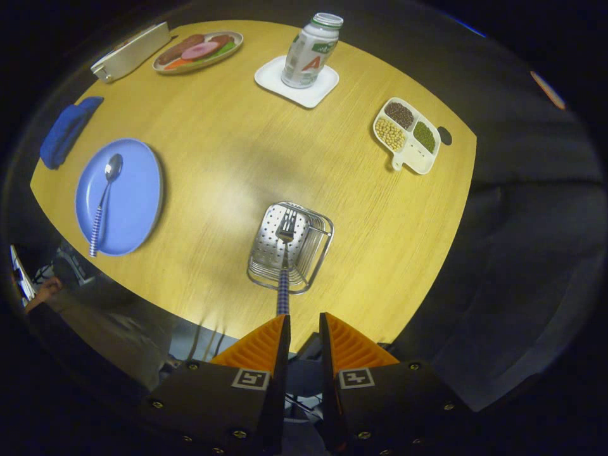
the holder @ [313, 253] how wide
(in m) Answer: 0.115 m
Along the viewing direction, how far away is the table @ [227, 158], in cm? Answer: 27.2 cm
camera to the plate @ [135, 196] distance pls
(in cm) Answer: 23.6 cm
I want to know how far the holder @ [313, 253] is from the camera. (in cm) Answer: 32.1 cm
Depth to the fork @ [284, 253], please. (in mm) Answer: 306 mm
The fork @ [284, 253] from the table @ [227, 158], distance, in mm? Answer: 185 mm
